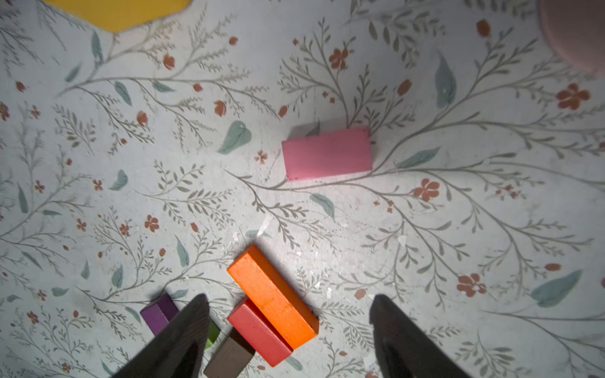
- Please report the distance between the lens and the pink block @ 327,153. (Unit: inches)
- 5.8 inches
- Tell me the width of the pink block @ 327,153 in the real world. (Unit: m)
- 0.028 metres
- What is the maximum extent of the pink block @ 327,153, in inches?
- 2.4 inches
